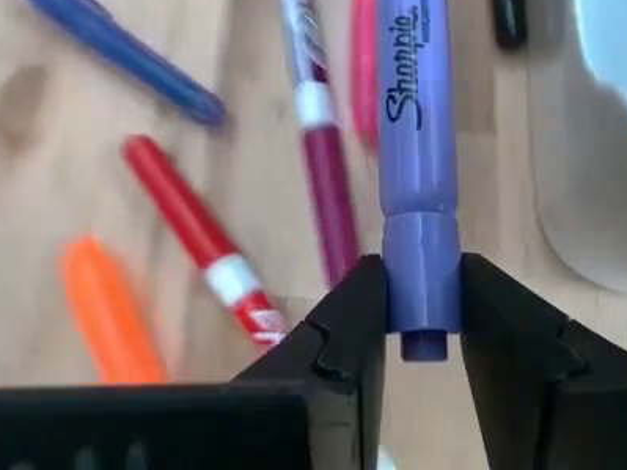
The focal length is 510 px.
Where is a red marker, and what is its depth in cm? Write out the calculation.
Pixel: (233, 282)
Endpoints: (187, 251), (221, 228)
Size in the image = √((221 - 187)² + (251 - 228)²) = 41 px
Physical size ≈ 1.1 cm
Depth = focal length × physical size / size in the image = 510 × 1.1 / 41 = 13.7 cm
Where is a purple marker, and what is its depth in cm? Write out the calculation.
Pixel: (421, 250)
Endpoints: (380, 133), (453, 131)
Size in the image = √((453 - 380)² + (133 - 131)²) = 73 px
Physical size ≈ 1.5 cm
Depth = focal length × physical size / size in the image = 510 × 1.5 / 73 = 10.5 cm
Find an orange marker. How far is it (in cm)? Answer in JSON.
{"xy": [101, 296], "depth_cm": 13.4}
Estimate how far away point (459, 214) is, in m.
0.144
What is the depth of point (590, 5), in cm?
15.9
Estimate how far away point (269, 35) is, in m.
0.165
